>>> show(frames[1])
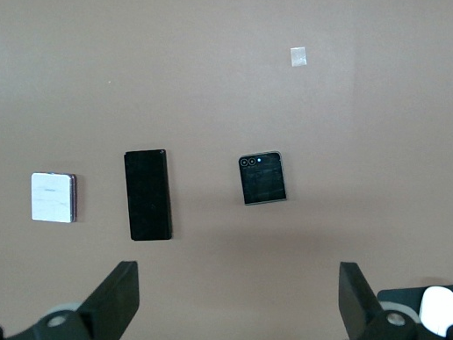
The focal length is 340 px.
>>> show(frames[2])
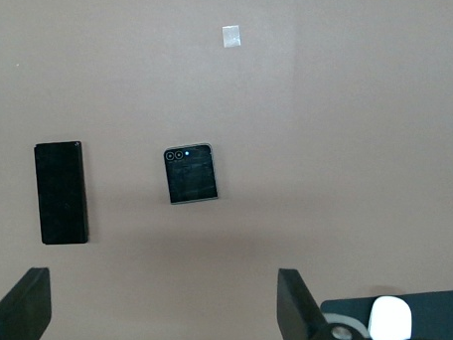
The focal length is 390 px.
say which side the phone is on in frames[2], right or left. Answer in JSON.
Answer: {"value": "left"}
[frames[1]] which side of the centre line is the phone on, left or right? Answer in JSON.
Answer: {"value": "left"}
